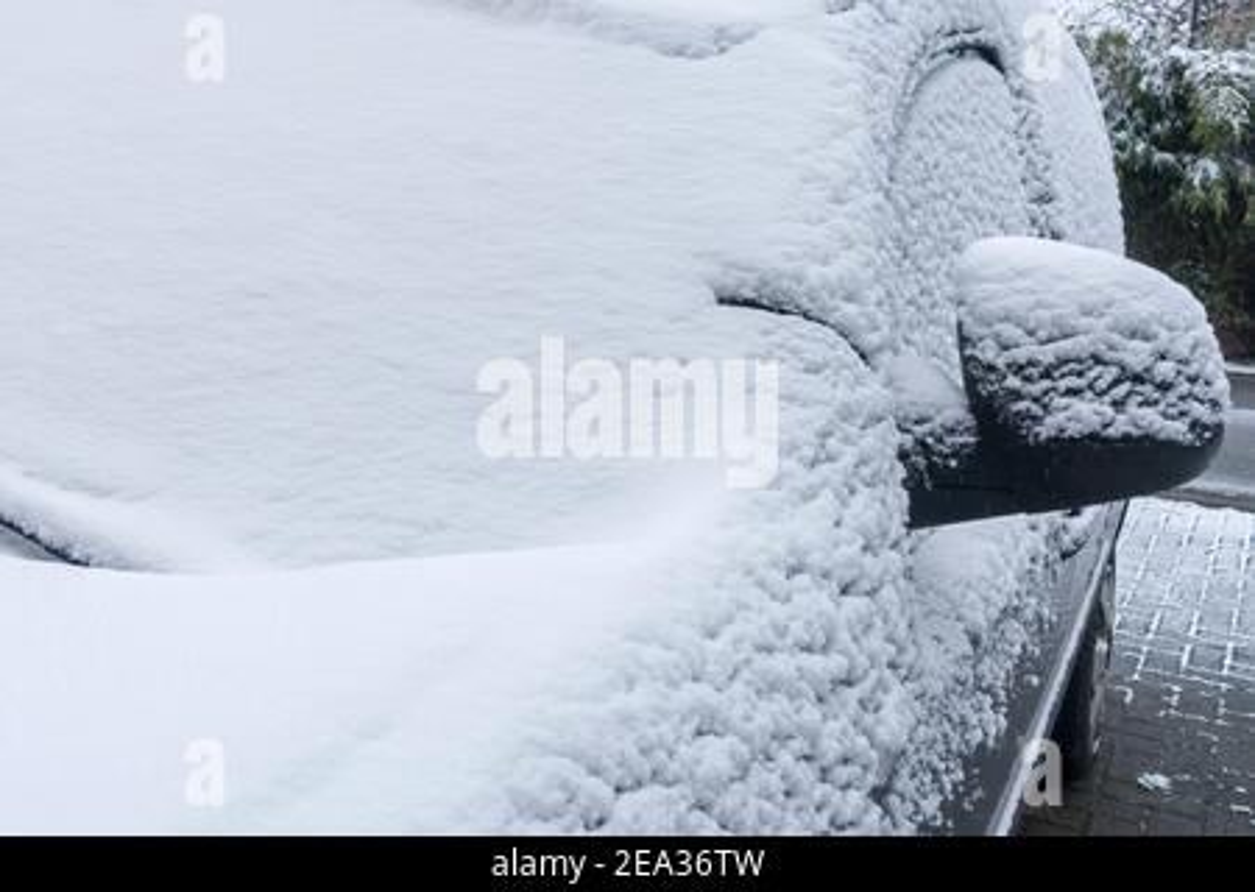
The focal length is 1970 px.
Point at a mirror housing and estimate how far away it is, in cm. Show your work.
Pixel: (1069, 386)
Opposite edges: (910, 491), (1197, 302)
Apparent size = √((1197 - 910)² + (491 - 302)²) = 344 px
Actual size ≈ 26.0 cm
Depth = focal length · actual size / apparent size = 1970 · 26.0 / 344 = 148.9 cm
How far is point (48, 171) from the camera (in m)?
1.618
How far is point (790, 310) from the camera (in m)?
1.474
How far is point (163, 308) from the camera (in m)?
1.507
